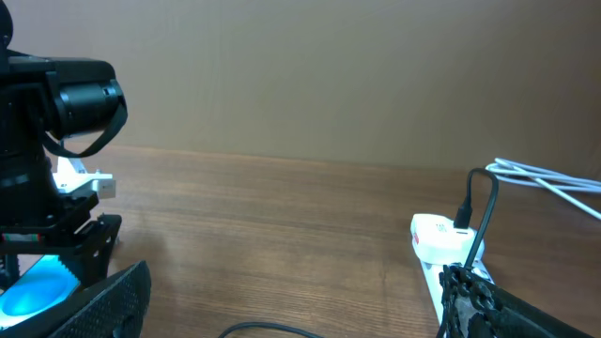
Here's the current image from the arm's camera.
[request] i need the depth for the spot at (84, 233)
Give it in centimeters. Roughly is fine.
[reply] 27 cm.
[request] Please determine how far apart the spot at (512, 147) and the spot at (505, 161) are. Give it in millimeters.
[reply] 28 mm.
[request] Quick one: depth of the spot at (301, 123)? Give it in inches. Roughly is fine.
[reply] 24 in.
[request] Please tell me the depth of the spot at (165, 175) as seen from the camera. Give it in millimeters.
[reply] 560 mm.
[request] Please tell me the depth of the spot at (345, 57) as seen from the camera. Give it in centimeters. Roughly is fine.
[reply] 55 cm.
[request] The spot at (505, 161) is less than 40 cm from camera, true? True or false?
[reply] False.
